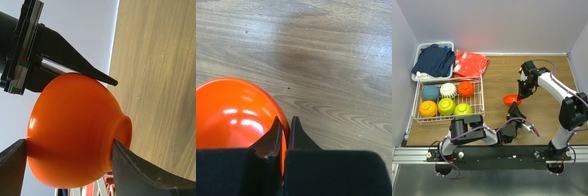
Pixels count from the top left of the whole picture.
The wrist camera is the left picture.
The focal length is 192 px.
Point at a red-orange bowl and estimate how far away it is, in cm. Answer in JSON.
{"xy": [76, 127], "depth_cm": 13.9}
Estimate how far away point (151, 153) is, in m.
0.29
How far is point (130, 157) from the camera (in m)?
0.10
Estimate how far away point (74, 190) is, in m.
0.37
